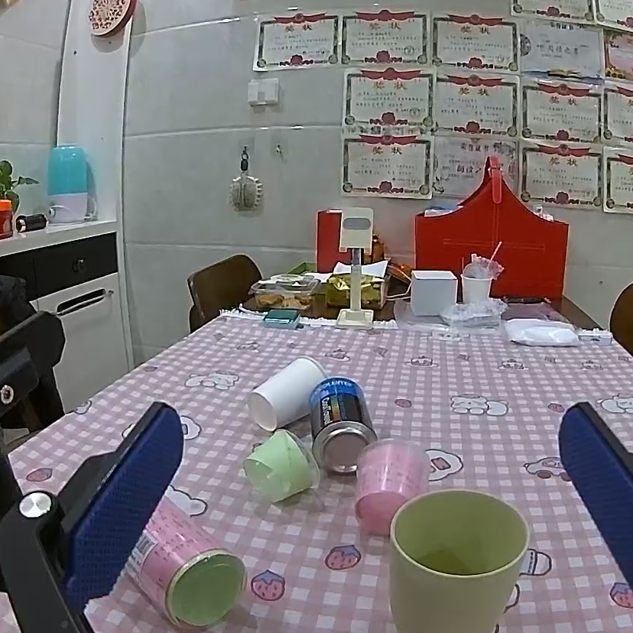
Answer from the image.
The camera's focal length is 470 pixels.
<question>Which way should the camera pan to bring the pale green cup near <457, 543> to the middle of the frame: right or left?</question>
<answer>Right.</answer>
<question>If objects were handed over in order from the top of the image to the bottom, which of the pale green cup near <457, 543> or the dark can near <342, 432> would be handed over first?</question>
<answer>The dark can.</answer>
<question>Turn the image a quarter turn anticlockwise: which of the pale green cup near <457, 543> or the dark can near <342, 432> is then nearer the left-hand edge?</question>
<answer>The dark can.</answer>
